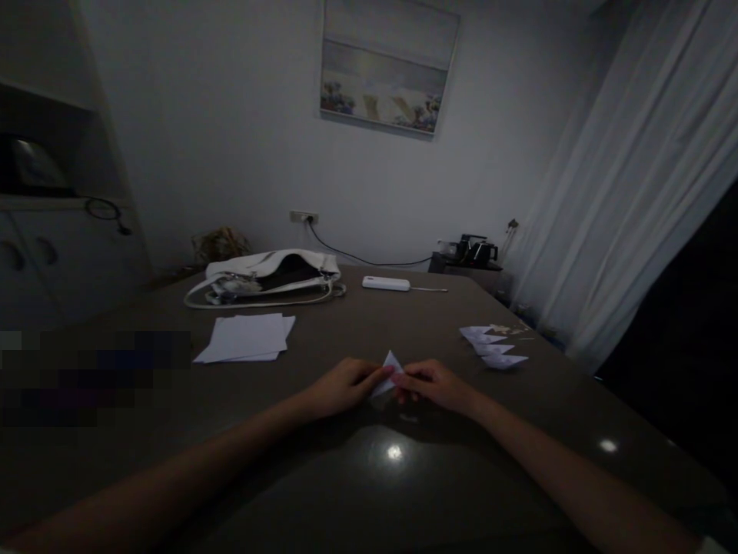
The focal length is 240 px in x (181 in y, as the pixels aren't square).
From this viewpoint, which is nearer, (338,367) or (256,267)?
(338,367)

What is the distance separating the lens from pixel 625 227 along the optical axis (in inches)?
31.80

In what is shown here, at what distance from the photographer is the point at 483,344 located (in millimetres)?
457

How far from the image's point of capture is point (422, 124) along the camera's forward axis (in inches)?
49.71

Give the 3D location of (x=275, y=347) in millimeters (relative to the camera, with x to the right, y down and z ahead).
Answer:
(-147, 153, 434)

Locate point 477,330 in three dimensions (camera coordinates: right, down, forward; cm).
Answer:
(24.2, 16.1, 51.0)

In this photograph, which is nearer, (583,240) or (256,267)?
(256,267)

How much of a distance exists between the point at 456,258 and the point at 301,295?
1.111m

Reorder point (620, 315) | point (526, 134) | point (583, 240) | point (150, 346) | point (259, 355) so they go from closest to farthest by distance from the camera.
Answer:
point (259, 355) → point (150, 346) → point (620, 315) → point (583, 240) → point (526, 134)

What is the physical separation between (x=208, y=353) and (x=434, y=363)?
0.334 m

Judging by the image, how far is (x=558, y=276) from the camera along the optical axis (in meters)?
1.139

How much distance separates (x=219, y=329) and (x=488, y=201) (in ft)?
5.194

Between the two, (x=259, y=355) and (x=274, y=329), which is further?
(x=274, y=329)

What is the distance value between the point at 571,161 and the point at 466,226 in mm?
696

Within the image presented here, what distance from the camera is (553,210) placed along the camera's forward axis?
4.062ft

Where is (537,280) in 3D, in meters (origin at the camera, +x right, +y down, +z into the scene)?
(0.997, 0.028, 1.296)

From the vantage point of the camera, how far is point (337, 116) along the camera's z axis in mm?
1326

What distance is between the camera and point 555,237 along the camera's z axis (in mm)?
1187

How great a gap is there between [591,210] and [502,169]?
622mm

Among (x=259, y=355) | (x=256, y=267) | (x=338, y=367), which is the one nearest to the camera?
(x=338, y=367)

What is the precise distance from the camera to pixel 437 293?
0.773 metres

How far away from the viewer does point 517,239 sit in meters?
1.493

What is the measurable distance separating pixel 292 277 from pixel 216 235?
953 mm
